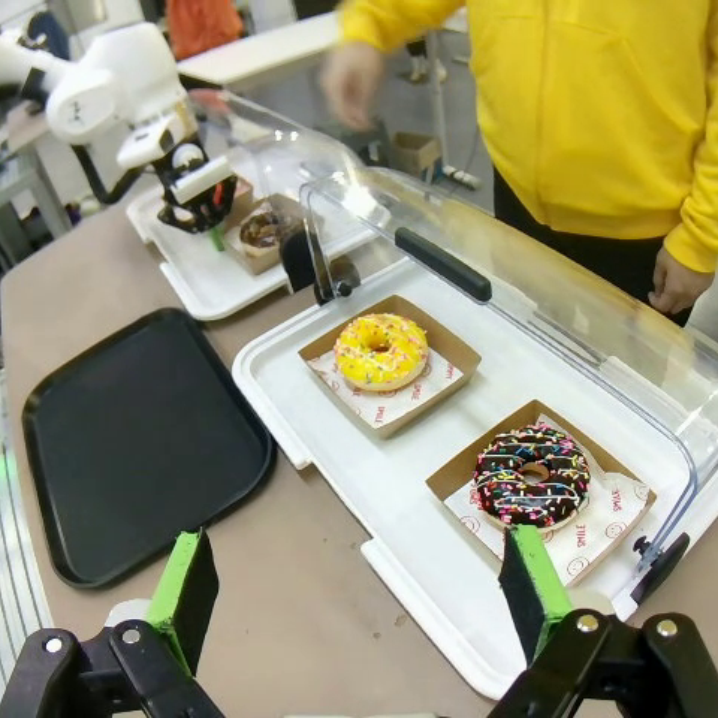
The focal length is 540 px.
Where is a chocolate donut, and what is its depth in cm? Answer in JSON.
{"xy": [533, 477], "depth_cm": 41.8}
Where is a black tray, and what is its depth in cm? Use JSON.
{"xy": [147, 445], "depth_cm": 54.0}
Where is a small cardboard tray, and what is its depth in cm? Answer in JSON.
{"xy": [383, 412], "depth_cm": 51.5}
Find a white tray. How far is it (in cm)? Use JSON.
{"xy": [433, 564], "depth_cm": 40.9}
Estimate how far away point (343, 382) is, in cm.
54.5
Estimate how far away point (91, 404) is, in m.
0.597
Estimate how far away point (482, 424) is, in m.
0.494
